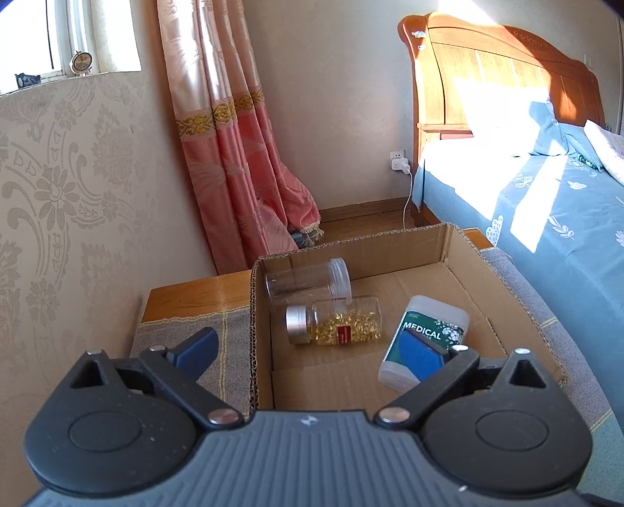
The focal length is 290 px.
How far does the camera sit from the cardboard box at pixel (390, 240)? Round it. 13 in from the camera.
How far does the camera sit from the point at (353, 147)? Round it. 52 in from the camera.
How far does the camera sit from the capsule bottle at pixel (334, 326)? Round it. 11 in from the camera.
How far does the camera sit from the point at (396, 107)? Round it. 48 in from the camera.
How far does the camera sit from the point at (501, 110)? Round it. 40 in from the camera.
